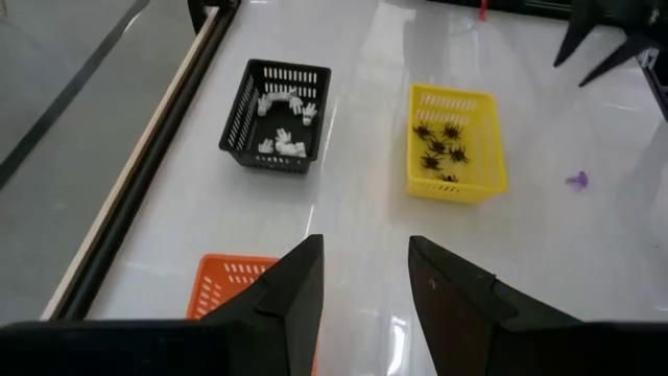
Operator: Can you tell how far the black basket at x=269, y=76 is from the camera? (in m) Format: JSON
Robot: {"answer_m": 0.472}
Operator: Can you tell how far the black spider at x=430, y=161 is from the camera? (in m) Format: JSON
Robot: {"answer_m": 0.450}
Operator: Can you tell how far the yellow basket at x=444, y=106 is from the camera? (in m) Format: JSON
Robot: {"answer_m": 0.465}
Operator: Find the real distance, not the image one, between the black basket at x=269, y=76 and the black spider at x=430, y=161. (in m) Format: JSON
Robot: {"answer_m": 0.250}
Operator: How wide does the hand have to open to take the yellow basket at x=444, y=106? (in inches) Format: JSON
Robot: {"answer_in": 4.6}
